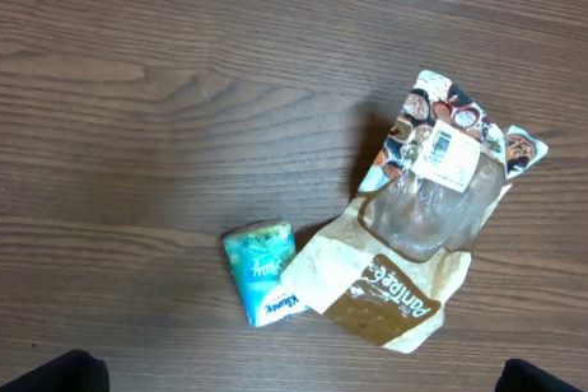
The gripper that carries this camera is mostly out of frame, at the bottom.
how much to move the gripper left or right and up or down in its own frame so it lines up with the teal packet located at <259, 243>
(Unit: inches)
The gripper should go 1.2 inches left and 2.9 inches down.

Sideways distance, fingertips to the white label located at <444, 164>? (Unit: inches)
4.1 inches right, roughly.

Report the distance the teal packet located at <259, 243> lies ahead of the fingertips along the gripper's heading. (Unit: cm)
About 20.3 centimeters along the axis.

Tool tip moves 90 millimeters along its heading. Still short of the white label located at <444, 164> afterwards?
Yes.

